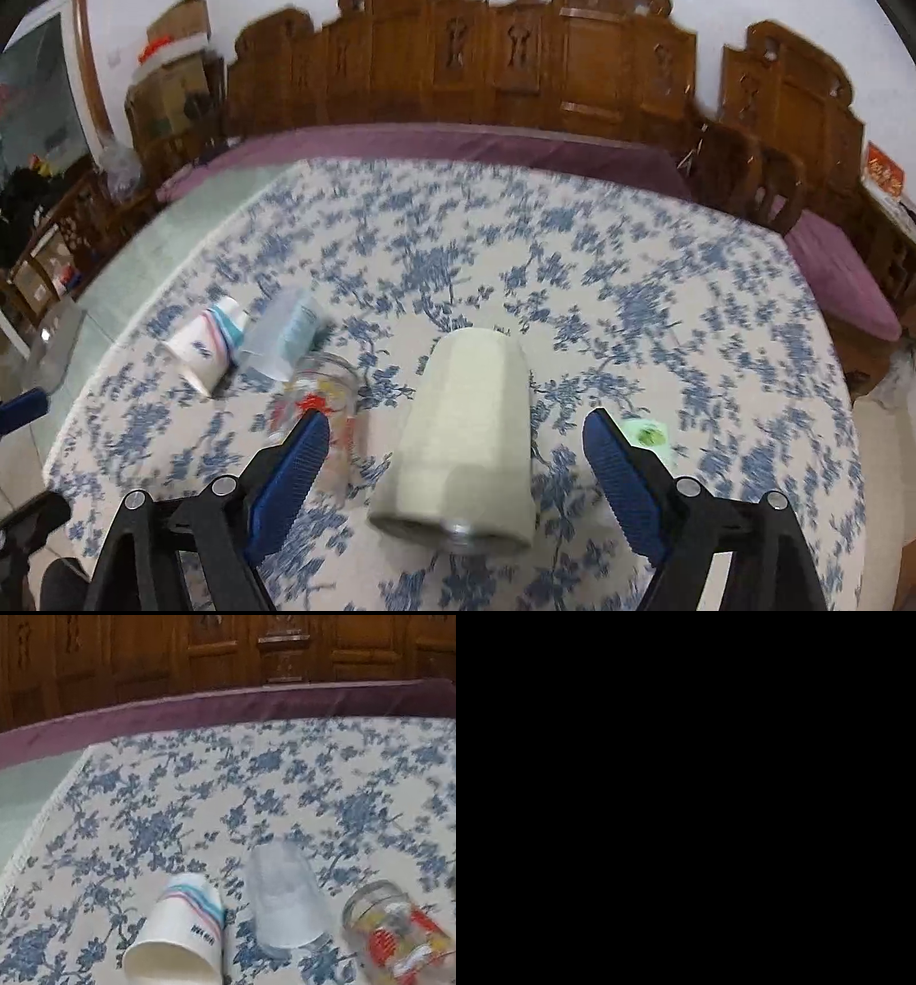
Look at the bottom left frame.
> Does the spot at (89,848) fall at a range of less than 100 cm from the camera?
Yes
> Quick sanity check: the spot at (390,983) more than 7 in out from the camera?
Yes
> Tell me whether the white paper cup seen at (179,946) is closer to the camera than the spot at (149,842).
Yes
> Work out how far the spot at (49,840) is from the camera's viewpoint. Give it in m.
About 0.510 m.
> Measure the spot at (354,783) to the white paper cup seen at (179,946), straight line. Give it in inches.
About 13.4 in, straight-line.
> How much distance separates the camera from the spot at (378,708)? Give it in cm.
It's about 103.4 cm away.
